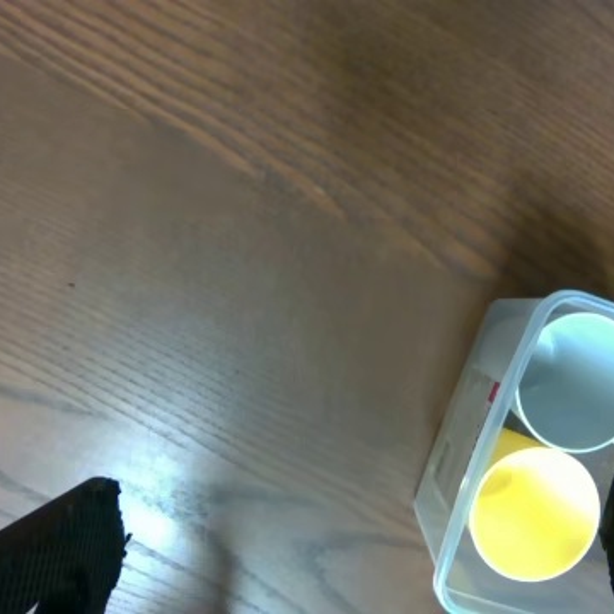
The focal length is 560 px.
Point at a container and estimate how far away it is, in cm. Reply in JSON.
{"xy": [474, 589], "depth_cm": 31.3}
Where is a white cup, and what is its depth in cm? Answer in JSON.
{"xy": [580, 386], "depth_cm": 35.2}
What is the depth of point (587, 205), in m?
0.388
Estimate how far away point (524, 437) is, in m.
0.323
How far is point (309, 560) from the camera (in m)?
0.384
